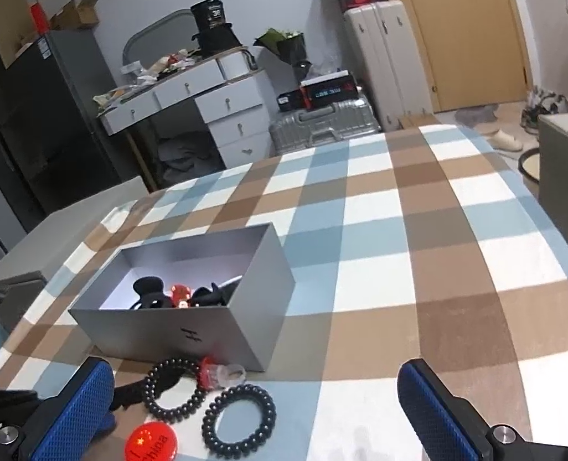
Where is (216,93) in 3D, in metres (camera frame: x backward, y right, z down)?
(-1.660, -0.337, -0.723)

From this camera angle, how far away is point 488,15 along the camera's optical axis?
61.83 inches

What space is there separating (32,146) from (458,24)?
2.97 metres

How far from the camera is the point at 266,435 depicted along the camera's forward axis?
17.4 centimetres

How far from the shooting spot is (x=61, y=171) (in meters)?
1.98

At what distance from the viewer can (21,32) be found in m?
1.65

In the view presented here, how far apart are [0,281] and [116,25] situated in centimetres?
212.1

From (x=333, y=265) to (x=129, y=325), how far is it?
0.18 meters

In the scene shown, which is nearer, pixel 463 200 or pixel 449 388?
pixel 449 388

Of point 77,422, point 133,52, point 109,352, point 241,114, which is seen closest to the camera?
point 77,422

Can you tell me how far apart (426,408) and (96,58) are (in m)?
2.58

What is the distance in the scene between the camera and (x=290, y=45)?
1.69 m

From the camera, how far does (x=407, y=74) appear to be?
145.5 cm

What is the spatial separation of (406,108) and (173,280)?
1.55 meters

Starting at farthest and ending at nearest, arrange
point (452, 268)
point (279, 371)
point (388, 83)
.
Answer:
point (388, 83)
point (452, 268)
point (279, 371)

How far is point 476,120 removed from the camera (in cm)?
169.7

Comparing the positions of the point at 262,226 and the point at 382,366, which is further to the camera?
the point at 262,226

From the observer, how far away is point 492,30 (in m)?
1.62

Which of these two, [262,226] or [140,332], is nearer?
[140,332]

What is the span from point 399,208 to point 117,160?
6.702 feet

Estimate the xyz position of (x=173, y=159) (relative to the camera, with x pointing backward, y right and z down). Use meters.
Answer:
(-2.012, -0.676, -0.449)

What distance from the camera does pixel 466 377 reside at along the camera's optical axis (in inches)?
6.62

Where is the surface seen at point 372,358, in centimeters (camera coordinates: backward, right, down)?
(-20.6, 5.9, 8.2)
